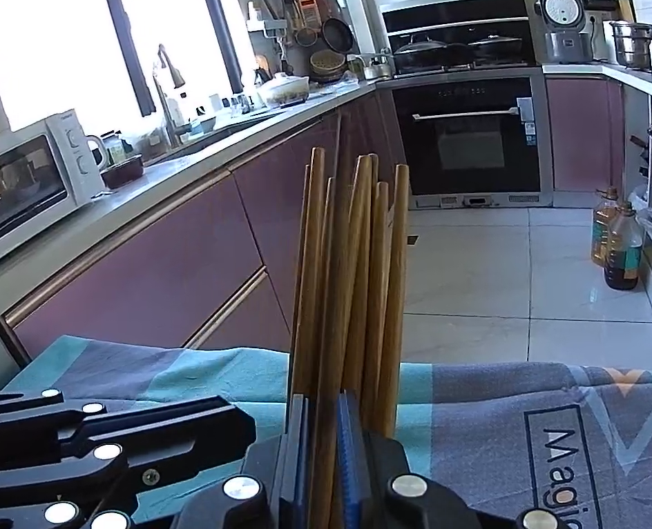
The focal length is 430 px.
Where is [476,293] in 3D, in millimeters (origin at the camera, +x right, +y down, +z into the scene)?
(606, 110, 1638)

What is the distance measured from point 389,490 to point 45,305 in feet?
2.512

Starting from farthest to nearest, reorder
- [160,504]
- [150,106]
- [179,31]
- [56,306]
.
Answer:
[179,31] > [150,106] > [56,306] > [160,504]

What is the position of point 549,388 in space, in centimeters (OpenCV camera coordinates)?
(15.6, 8.3, 25.6)

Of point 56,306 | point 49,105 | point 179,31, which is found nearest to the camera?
point 56,306

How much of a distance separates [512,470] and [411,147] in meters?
2.264

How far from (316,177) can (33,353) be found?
707 millimetres

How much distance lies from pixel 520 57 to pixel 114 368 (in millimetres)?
2360

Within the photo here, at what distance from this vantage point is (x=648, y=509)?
0.515 ft

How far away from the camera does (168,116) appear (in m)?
1.526

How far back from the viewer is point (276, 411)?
11.84 inches

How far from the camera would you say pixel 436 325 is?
153.1 centimetres

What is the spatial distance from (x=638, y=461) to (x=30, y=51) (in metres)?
1.810

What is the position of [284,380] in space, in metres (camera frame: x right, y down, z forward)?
(-0.033, 0.092, 0.329)

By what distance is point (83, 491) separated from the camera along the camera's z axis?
77 mm

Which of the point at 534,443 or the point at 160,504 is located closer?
the point at 534,443

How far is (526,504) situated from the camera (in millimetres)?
193

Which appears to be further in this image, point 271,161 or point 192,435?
point 271,161

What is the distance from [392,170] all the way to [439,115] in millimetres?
425

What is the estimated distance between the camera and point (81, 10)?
4.261 feet

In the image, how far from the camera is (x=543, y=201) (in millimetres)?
2125

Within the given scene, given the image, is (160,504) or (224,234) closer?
(160,504)

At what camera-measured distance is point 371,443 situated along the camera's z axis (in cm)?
9.6
